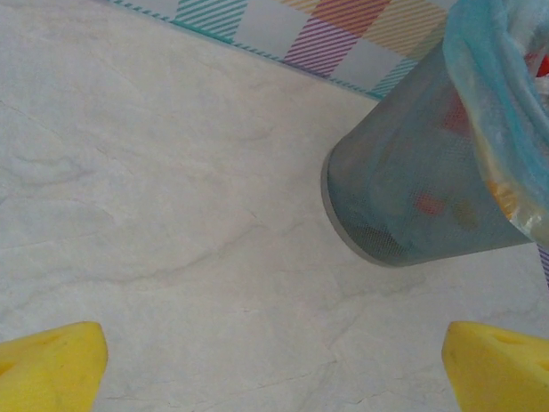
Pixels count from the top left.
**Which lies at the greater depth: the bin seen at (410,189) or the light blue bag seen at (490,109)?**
the bin

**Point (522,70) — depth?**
238 mm

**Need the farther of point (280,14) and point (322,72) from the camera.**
point (322,72)

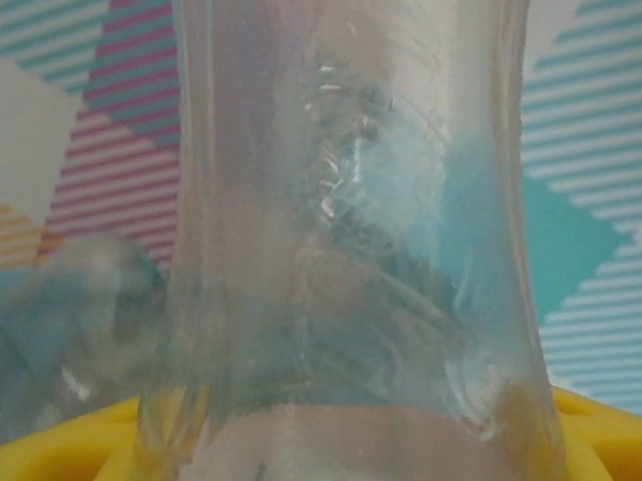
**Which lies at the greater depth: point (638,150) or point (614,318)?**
point (614,318)

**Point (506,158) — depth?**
240 mm

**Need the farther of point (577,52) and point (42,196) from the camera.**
point (42,196)

